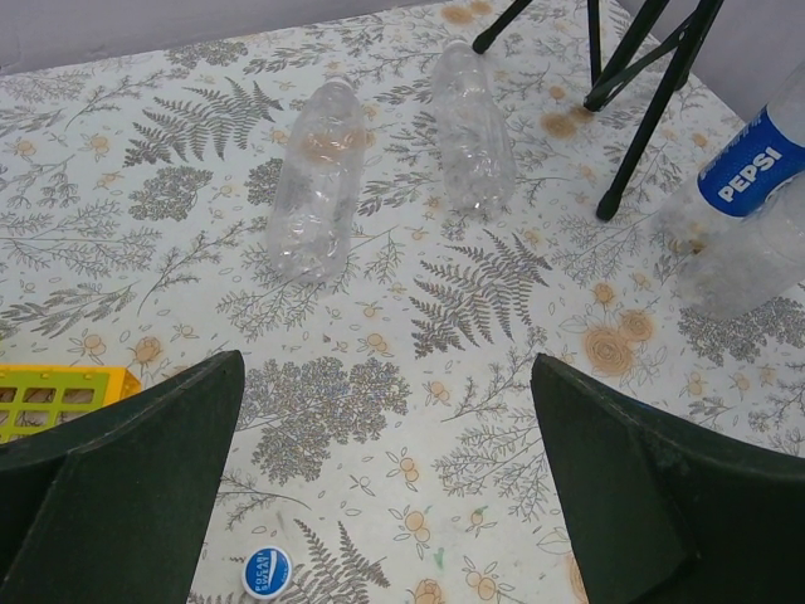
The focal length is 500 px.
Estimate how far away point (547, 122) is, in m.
0.535
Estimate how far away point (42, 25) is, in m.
0.444
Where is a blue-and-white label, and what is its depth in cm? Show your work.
Position in the image: (759, 160)
Endpoints: (728, 145), (771, 190)
Size in the image = √((771 - 728)² + (190 - 145)²) = 62 px
Physical size ≈ 4.9 cm
Depth = focal length × physical size / size in the image = 500 × 4.9 / 62 = 39.5 cm
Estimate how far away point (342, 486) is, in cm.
32.9
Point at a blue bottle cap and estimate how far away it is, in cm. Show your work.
Position in the image: (267, 569)
Endpoints: (243, 573), (291, 573)
Size in the image = 291 - 243 = 48 px
Physical size ≈ 2.7 cm
Depth = focal length × physical size / size in the image = 500 × 2.7 / 48 = 28.1 cm
